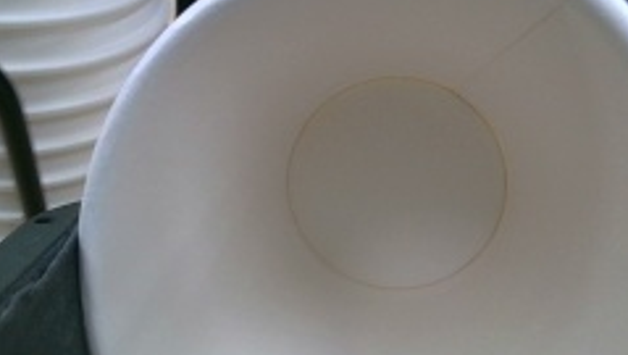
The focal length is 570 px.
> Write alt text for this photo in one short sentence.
A close-up view into an empty white cup, with a dark object at the lower left.
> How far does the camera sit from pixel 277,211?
around 10.7 cm
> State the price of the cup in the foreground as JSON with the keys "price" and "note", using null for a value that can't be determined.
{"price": null, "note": "The price can't be told from the photo."}
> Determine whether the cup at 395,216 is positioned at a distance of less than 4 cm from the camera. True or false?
false
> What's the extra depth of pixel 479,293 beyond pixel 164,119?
around 2.4 cm
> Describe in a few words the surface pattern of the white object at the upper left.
Stacked horizontal ridges
